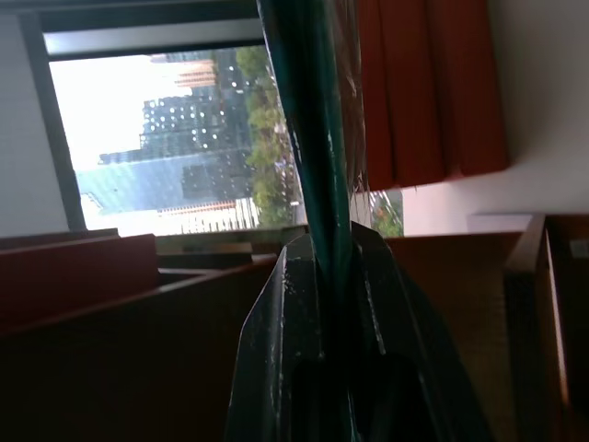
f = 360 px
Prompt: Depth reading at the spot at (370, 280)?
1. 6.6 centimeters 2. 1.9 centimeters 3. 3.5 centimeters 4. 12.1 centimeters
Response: 1

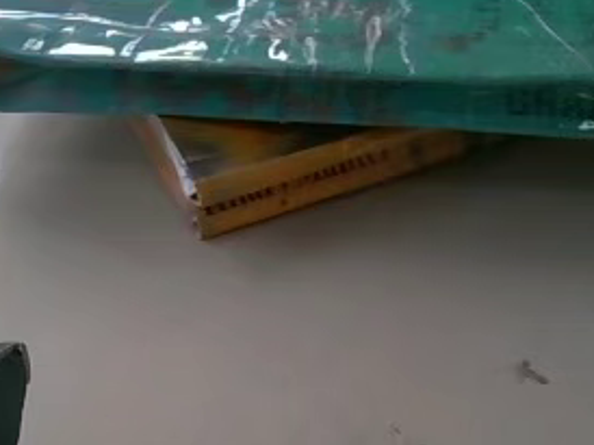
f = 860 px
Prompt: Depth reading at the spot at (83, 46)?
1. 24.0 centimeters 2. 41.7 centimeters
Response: 1

